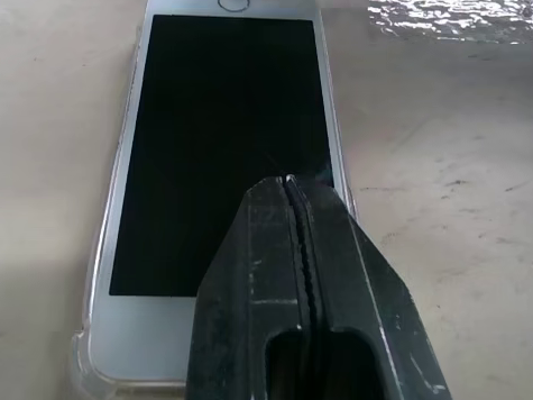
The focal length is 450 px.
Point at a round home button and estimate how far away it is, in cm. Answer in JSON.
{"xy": [235, 1], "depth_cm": 15.0}
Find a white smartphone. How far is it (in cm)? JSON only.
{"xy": [267, 127], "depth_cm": 12.3}
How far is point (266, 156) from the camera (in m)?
0.118
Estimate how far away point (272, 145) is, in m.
0.120
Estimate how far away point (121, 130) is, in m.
0.121
